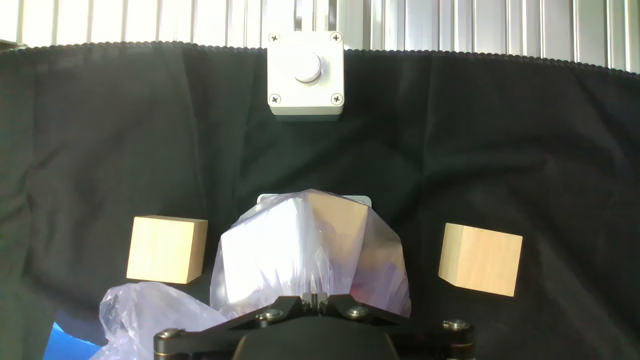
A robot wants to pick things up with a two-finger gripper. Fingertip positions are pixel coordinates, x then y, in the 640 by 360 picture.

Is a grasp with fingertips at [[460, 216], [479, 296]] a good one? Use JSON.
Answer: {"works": true}

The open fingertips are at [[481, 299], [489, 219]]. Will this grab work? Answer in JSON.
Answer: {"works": true}

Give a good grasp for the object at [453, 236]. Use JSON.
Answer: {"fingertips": [[463, 295], [490, 219]]}

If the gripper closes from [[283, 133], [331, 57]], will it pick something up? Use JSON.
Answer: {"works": false, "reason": "finger_hits_object"}

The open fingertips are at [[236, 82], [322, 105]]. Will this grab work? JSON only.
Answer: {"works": false, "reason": "finger_hits_object"}

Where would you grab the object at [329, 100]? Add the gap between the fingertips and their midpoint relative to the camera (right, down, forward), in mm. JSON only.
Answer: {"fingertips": [[261, 74], [352, 74]], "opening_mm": 90, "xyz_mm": [-16, -100, 448]}

